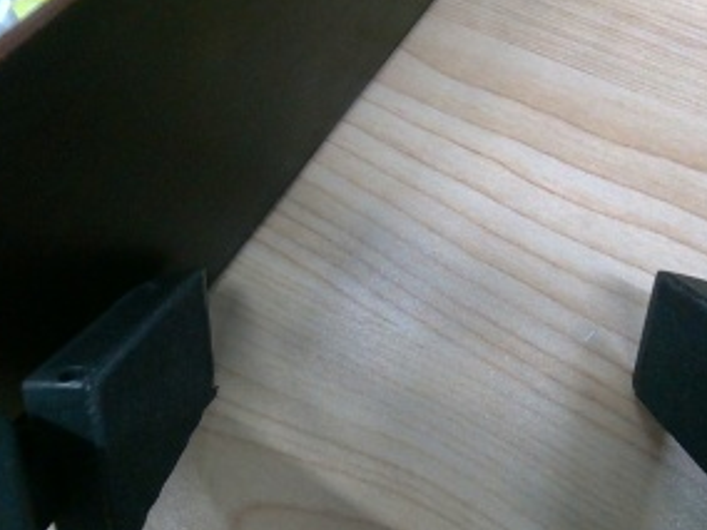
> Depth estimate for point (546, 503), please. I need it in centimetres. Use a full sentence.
The range from the camera to point (546, 503) is 8.9 cm.
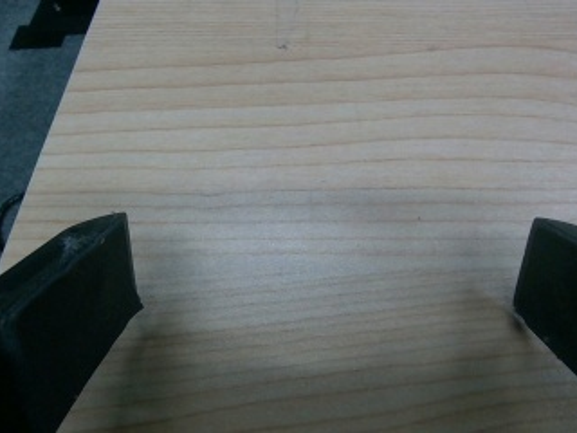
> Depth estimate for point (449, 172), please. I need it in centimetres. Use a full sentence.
The range from the camera to point (449, 172) is 11.9 cm.
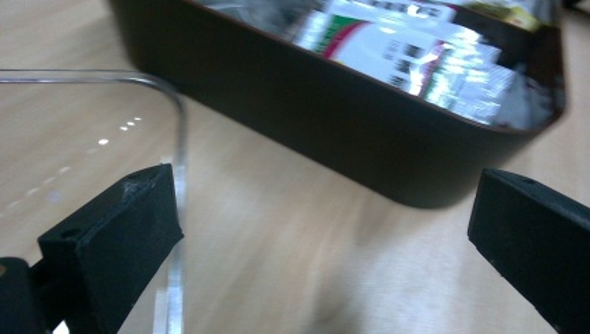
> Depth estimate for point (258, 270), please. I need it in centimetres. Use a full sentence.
The range from the camera to point (258, 270) is 13.2 cm.
